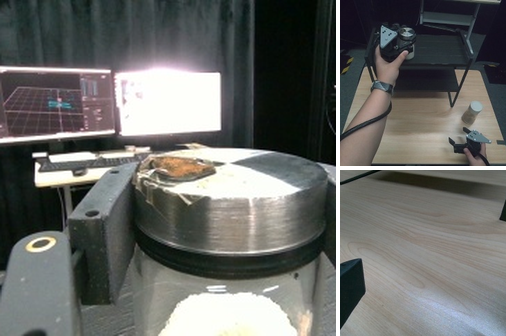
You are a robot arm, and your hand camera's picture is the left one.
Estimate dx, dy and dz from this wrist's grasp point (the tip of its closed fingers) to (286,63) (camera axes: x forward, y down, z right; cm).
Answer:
(108.2, -43.1, 46.1)

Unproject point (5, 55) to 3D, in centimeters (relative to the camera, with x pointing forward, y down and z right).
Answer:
(175.9, -62.4, -89.6)

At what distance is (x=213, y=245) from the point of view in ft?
0.235

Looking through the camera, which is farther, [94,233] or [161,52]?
[161,52]

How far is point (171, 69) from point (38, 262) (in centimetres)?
219.7

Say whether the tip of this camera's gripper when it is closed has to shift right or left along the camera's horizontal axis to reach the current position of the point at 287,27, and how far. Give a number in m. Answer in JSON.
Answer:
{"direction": "right", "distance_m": 0.455}

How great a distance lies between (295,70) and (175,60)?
1.102 m

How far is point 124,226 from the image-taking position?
86 mm

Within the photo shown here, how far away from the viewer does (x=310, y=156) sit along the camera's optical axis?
1.301 m

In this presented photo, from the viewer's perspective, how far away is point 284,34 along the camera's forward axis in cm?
116.6

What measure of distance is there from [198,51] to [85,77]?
86.6cm

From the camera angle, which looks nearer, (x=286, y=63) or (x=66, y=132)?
(x=286, y=63)

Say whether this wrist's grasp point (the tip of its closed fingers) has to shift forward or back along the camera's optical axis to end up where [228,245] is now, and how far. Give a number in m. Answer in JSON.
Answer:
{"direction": "back", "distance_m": 0.041}

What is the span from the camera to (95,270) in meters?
0.076

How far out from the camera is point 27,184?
6.413 ft

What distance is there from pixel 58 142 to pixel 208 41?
4.181 ft

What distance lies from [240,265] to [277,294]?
1.5 cm

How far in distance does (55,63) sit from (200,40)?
1.012m

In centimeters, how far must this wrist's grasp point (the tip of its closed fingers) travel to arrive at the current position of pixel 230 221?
4.2

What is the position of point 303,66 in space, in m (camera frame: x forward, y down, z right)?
(1.217, -0.422, 0.562)

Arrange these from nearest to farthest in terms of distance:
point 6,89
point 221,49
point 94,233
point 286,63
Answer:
point 94,233 → point 286,63 → point 6,89 → point 221,49

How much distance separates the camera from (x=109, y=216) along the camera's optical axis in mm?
75

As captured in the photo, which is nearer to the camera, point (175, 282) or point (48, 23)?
point (175, 282)

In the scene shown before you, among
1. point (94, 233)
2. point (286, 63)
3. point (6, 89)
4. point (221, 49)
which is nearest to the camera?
point (94, 233)

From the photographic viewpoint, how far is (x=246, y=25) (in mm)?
2196

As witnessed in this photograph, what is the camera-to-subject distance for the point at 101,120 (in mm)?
1861

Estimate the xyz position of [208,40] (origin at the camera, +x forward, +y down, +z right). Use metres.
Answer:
(2.211, -0.939, 0.296)
